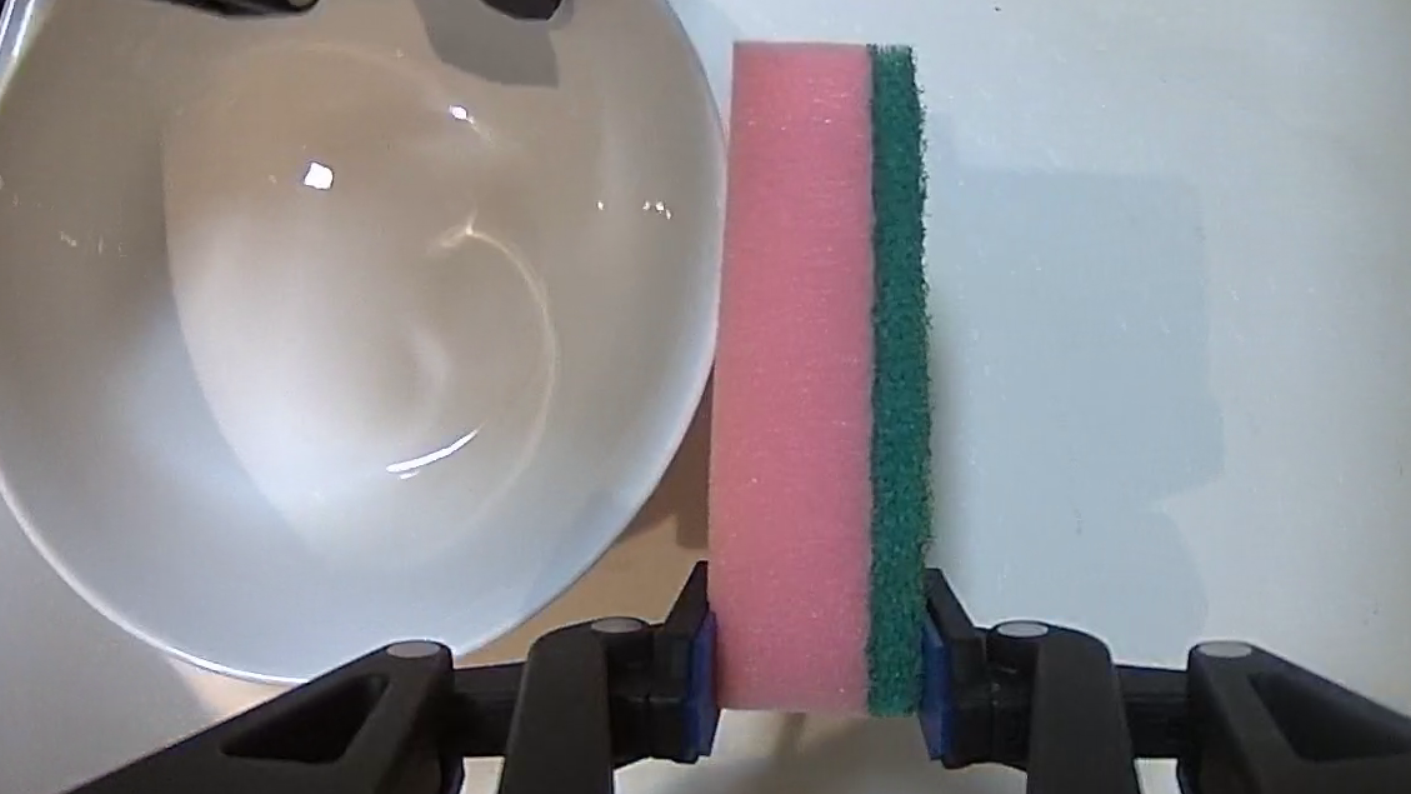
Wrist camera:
Which way should the white bowl near column 335, row 314 be pushed to move it toward the middle of the photo, left or right?
Answer: right
Trimming one side off the image so that the part of the white bowl near column 335, row 314 is cut out, which side goes, the right or left?
Answer: left
